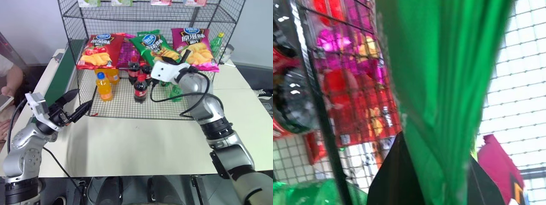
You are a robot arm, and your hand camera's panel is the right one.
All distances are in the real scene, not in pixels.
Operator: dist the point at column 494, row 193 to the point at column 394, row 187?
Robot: About 27 millimetres
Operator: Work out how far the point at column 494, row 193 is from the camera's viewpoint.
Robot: About 66 millimetres
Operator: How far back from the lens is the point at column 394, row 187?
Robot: About 63 millimetres
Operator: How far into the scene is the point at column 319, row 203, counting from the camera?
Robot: About 213 millimetres
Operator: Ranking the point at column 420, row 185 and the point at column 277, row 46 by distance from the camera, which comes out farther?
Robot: The point at column 277, row 46
